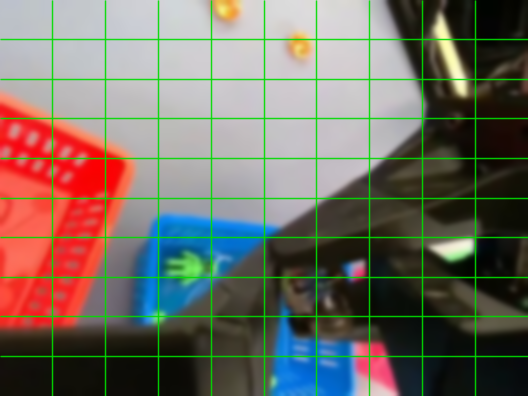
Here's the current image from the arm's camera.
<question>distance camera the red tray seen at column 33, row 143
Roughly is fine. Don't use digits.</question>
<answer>Seventeen centimetres</answer>
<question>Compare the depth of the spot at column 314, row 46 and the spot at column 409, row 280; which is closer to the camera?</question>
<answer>The spot at column 409, row 280</answer>
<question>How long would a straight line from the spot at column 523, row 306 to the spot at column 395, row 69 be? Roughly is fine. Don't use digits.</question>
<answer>Forty-three centimetres</answer>
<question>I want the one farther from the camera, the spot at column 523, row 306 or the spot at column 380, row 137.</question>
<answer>The spot at column 380, row 137</answer>
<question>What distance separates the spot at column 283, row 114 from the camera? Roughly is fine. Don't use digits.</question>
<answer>Thirty-three centimetres</answer>
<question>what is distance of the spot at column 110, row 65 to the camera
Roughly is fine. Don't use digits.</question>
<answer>Twenty-three centimetres</answer>
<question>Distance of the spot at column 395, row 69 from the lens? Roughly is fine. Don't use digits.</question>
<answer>Forty-eight centimetres</answer>
